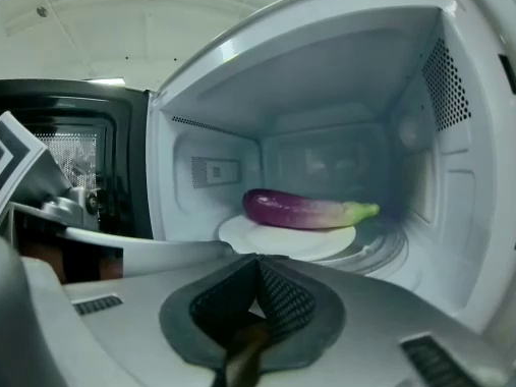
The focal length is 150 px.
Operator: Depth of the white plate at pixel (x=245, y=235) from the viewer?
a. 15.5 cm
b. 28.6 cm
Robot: a
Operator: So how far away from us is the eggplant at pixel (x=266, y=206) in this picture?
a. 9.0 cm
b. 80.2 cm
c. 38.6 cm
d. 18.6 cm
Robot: d
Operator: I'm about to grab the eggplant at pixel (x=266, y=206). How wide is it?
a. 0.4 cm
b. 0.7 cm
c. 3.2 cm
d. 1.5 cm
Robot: c
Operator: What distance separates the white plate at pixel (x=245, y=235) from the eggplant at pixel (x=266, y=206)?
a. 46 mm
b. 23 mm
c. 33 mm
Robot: a
